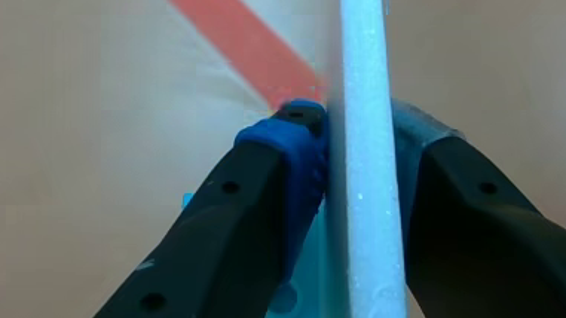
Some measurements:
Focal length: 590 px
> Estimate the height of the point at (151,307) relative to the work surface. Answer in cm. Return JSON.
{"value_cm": 10.7}
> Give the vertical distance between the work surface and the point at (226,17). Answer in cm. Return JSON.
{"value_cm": 0.0}
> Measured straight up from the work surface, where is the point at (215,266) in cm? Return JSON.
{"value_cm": 10.5}
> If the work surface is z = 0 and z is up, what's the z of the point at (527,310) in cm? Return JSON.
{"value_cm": 10.4}
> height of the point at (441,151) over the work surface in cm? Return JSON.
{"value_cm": 8.8}
